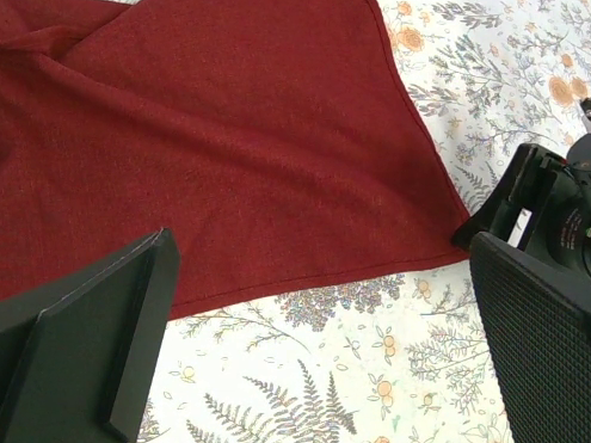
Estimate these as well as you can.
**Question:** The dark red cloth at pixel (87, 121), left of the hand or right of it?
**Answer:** left

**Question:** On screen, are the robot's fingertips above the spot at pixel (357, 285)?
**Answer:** yes

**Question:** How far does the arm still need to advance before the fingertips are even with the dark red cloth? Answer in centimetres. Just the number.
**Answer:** 17.8

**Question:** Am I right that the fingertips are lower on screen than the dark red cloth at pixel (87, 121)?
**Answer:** yes

